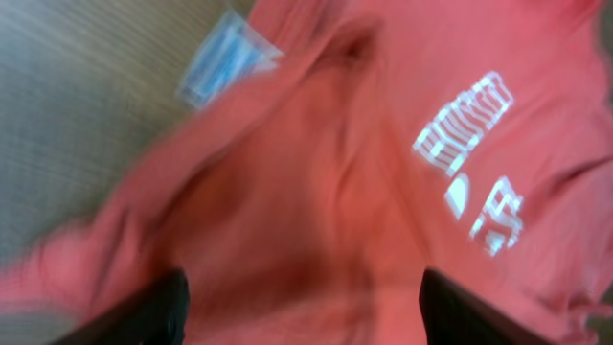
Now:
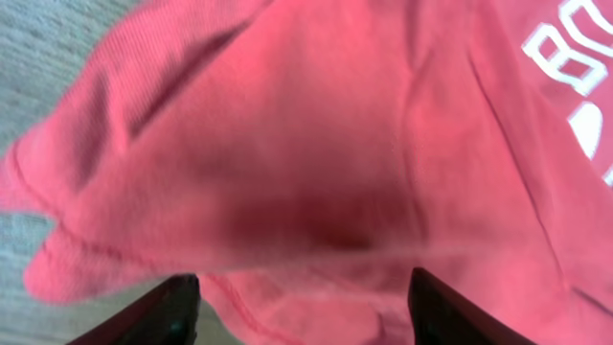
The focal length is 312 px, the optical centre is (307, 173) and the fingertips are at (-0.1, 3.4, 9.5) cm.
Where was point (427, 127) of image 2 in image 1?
[352, 209]
